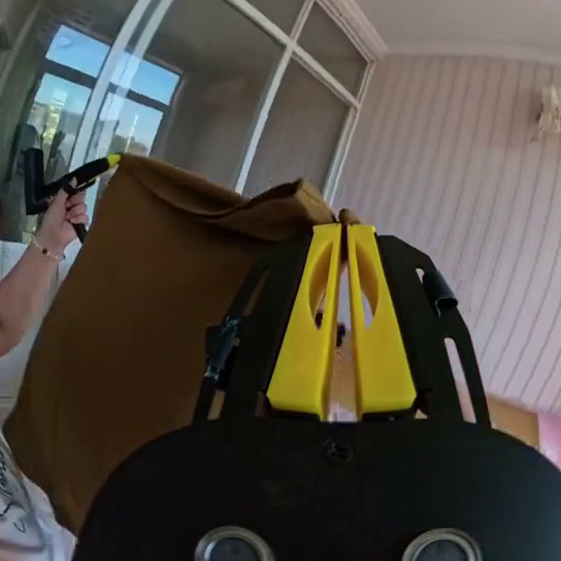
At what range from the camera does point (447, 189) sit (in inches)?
72.88

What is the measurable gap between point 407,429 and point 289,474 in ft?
0.08

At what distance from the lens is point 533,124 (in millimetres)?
1263

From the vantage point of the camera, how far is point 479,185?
1664 mm

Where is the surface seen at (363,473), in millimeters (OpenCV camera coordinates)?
(13, 36, 46)

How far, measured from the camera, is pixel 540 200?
1348mm

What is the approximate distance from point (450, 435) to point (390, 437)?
12 mm

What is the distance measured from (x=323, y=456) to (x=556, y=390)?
8.014ft

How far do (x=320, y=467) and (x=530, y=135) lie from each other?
233.4 centimetres

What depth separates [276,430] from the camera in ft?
0.18

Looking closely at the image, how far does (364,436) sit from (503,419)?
6.964 ft

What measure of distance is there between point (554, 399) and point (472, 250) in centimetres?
131.6

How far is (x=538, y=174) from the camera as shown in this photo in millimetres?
1322

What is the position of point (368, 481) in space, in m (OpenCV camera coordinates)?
(0.014, 0.037, 0.045)

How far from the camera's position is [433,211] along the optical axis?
77.19 inches

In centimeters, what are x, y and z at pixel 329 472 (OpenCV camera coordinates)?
(0.7, 3.6, 4.8)

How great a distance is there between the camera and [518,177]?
1.44 m

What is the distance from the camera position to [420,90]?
1848 mm
